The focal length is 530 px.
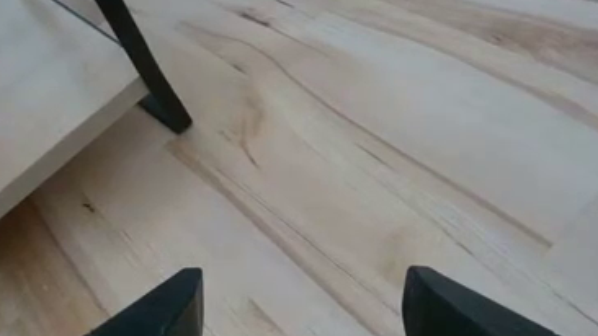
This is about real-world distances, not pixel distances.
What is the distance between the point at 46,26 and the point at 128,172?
0.11m

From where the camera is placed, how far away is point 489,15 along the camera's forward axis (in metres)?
0.29

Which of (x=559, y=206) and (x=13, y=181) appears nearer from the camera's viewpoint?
(x=559, y=206)

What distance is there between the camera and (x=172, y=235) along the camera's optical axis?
25.2 centimetres

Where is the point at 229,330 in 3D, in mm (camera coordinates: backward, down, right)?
(-215, 67, -29)

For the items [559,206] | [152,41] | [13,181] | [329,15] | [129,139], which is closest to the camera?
[559,206]

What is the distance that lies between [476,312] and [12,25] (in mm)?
346

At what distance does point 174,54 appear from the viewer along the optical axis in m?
0.34

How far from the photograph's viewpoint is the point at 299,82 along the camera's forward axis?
295 mm

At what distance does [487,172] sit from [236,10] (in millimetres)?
198

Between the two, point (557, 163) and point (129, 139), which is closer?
point (557, 163)

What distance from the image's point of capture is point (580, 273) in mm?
200

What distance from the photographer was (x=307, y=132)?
272 millimetres

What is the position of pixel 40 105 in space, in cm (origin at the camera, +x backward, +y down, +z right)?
(-27.2, -3.3, -13.7)

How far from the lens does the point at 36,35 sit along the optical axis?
317 mm

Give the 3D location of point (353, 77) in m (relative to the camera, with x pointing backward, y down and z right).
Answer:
(-0.288, -0.047, 0.028)

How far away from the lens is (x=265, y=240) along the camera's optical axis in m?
0.24

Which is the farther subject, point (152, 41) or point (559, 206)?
point (152, 41)

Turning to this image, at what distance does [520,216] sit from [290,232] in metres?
0.09

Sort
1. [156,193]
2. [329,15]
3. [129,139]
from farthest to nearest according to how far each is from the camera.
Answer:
[329,15], [129,139], [156,193]

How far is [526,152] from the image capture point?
0.24m

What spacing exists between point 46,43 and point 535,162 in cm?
26.9

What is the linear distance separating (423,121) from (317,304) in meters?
0.10
